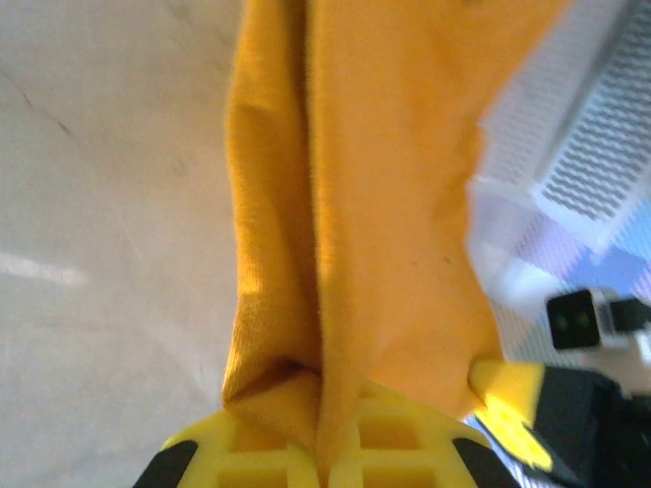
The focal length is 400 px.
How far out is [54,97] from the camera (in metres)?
0.107

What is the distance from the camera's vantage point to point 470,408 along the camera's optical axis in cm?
23.4

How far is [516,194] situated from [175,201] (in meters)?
0.452

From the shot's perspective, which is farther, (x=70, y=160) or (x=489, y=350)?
(x=489, y=350)

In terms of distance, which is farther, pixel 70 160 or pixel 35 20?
pixel 70 160

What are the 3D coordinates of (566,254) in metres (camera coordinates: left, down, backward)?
(-0.420, 0.016, -0.675)

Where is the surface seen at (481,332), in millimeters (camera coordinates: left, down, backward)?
(-102, 55, -249)

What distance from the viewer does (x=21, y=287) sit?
125 mm

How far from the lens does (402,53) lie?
0.185 meters

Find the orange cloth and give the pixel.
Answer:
[375, 202]

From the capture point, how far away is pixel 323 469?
0.197ft

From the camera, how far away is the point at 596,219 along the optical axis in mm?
460

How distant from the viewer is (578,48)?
39.5 cm

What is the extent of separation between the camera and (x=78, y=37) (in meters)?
0.105

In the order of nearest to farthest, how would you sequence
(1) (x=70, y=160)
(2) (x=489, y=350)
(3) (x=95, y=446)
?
(1) (x=70, y=160), (3) (x=95, y=446), (2) (x=489, y=350)

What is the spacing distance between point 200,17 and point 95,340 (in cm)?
12.3

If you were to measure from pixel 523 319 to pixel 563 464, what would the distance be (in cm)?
52.2

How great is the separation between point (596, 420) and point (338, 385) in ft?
0.731
